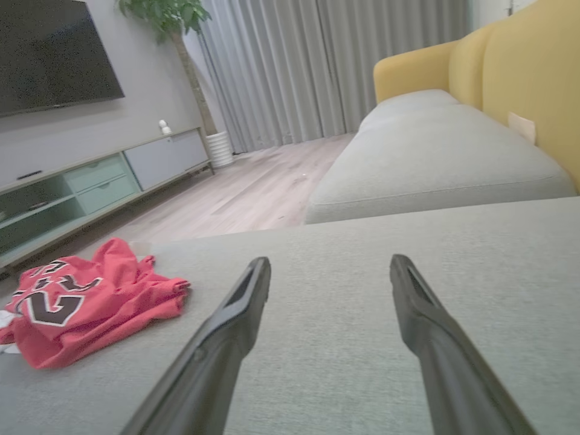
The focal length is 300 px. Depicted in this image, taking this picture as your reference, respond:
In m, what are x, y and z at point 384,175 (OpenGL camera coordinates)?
(0.214, 0.095, -0.662)

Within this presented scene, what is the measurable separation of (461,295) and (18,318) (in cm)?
43.1

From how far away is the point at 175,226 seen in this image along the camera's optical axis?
1979 millimetres

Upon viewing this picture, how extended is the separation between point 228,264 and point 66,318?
176mm

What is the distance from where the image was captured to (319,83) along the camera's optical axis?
3640 millimetres

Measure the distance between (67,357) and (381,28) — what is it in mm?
3804

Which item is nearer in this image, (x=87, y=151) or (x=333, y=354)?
(x=333, y=354)

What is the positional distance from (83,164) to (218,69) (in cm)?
241.2

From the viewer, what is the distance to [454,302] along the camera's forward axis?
22.2 centimetres

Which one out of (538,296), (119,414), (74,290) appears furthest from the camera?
(74,290)

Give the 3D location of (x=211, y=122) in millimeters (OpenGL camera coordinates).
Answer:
(-893, 1094, -3675)

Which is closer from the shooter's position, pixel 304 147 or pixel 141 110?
pixel 141 110

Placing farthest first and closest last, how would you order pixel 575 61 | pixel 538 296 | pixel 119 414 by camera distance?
pixel 575 61 → pixel 119 414 → pixel 538 296

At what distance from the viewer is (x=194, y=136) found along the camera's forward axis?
3.16m

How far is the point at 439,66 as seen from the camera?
2.38 m

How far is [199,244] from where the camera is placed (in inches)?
20.67

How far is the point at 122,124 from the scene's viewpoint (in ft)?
9.08

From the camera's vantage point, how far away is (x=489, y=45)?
3.836 feet

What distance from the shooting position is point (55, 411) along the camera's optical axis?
258 mm

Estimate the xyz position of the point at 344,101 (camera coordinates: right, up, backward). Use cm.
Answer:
(65.5, 139.1, -363.2)

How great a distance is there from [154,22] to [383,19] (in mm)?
2303

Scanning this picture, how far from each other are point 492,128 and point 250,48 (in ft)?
11.68

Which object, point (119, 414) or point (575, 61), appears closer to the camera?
point (119, 414)
